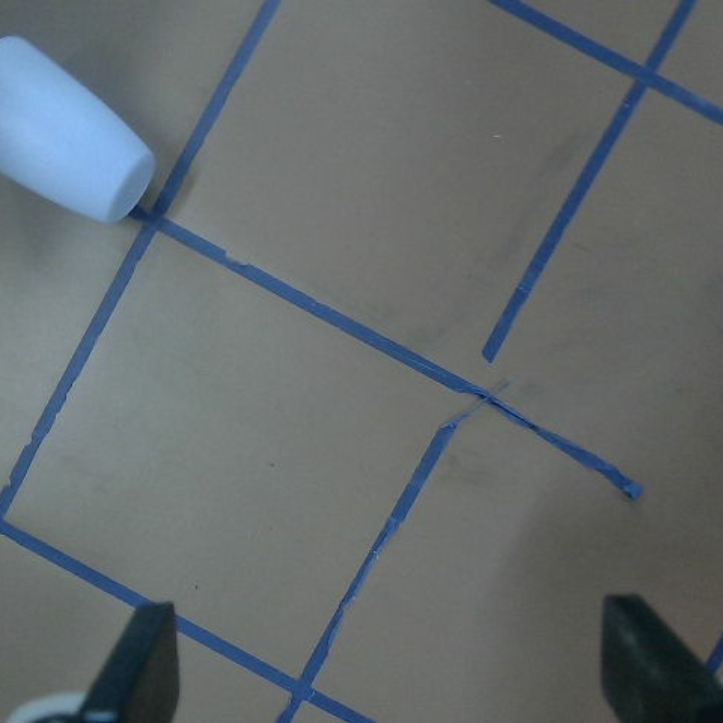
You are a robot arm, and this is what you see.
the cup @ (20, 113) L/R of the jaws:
Left.
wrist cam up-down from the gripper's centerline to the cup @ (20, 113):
Up: 17.7 centimetres.
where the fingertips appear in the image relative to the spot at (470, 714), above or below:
Above.
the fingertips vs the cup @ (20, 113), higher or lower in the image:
Lower.
